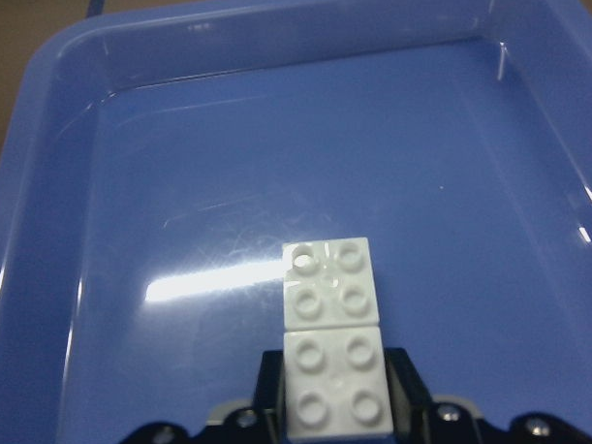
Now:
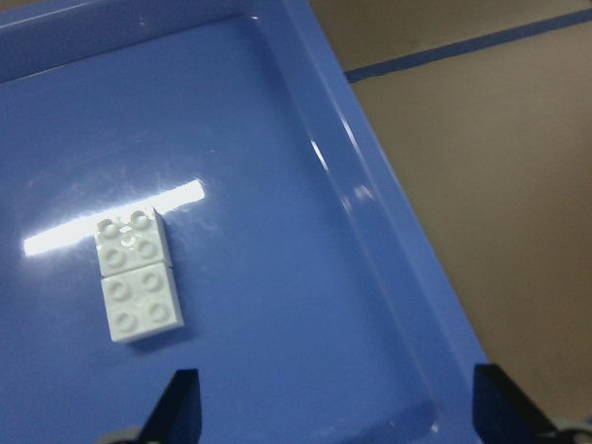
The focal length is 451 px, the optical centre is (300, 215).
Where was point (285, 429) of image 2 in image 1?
out of view
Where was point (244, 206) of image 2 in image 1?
[486, 270]
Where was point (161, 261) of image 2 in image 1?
[376, 324]
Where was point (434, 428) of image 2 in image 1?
out of view
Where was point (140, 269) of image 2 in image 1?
[343, 330]
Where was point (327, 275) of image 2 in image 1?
out of view
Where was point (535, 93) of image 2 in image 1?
out of view
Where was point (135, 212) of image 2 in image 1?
[344, 244]
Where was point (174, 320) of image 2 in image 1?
[390, 427]
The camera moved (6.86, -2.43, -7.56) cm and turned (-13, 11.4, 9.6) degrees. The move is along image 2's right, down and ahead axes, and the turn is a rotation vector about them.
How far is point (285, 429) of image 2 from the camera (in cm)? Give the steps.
In image 1: out of view, so can't triangulate
Depth by eye: about 22.7 cm
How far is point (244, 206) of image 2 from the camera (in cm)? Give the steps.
In image 1: (486, 270)
Lens distortion: small
With the camera's turn undone = (486, 270) rotated by (13, -11.4, -9.6) degrees = (386, 144)
Disparity in x = 386 - 244 = 142 px
Pixels from centre = 386 - 300 = 86 px
Depth = (focal length * move right - pixels from centre * move ahead) / disparity = (451 * 6.86 - 86 * (-7.56)) / 142 = (3093.86 - (-650.16)) / 142 = 3744.02 / 142 = 26.4 cm
